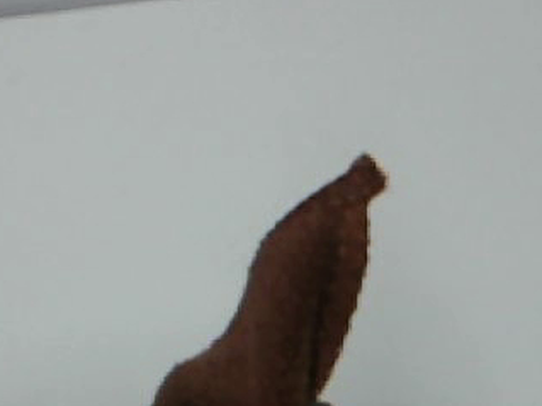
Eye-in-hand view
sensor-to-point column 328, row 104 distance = 81 centimetres.
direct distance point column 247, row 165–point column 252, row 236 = 9 centimetres.
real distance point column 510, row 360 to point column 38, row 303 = 37 centimetres.
